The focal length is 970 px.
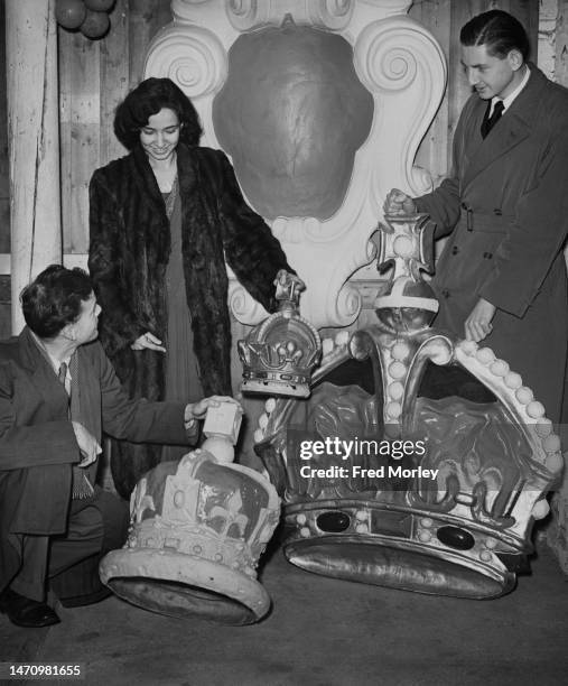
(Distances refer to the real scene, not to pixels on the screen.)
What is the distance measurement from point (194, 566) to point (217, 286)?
1343 millimetres

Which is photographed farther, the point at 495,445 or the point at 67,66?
the point at 67,66

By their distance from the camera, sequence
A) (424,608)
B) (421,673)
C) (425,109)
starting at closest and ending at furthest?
(421,673) → (424,608) → (425,109)

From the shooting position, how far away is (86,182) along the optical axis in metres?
3.91

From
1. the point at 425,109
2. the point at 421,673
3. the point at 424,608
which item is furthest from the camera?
the point at 425,109

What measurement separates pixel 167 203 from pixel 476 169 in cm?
111

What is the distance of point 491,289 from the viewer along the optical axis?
3.08 meters

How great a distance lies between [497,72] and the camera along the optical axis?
10.1 ft

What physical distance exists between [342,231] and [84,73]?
121 centimetres

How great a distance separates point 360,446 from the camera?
3137mm

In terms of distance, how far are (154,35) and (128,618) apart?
88.4 inches

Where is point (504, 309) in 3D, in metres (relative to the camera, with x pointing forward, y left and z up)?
(3.09, -0.70, 0.11)

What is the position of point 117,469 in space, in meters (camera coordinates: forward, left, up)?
(3.61, 0.62, -0.47)

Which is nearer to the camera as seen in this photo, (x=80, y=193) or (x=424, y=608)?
(x=424, y=608)

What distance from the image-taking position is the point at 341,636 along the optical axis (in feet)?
9.12

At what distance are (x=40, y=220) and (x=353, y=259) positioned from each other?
4.05 feet

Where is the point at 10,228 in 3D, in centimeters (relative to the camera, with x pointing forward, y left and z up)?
(389, 110, 46)

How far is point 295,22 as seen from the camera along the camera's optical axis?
147 inches

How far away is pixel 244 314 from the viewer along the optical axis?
384 centimetres

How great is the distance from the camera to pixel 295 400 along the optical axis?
3.20 meters

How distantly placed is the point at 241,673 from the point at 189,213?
1.66 m

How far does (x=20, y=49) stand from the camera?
3744 millimetres

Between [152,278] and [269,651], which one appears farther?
[152,278]
